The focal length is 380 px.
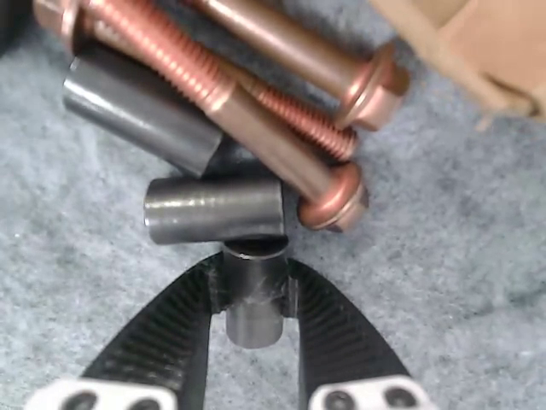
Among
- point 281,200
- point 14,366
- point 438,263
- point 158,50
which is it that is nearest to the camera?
point 158,50

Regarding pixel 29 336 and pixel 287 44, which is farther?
pixel 29 336

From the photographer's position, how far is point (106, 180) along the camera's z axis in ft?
0.362

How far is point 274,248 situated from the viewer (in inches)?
4.15

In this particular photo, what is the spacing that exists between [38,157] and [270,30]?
74 mm

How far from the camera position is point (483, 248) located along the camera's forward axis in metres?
0.119

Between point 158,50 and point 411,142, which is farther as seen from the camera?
point 411,142

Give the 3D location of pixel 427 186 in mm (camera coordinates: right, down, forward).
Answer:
(42, -5, 111)

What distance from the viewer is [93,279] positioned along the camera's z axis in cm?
12.6

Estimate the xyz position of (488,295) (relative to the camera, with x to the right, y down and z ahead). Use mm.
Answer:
(67, 29, 126)

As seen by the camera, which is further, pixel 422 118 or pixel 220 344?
pixel 220 344

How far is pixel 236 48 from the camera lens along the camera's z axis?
9.5 centimetres

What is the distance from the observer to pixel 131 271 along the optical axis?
0.124 meters

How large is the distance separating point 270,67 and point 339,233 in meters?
0.052

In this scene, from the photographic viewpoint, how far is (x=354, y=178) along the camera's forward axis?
0.096 m

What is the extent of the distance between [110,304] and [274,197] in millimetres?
73

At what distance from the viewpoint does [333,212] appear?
9.6 cm

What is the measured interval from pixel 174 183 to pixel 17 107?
1.80 inches

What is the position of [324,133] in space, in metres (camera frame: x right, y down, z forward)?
(0.011, -0.018, 0.095)

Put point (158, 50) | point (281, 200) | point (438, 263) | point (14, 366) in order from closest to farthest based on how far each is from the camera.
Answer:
1. point (158, 50)
2. point (281, 200)
3. point (438, 263)
4. point (14, 366)

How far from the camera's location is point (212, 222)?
10.0 centimetres

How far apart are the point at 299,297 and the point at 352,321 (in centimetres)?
1.8

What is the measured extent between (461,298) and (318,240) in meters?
0.052
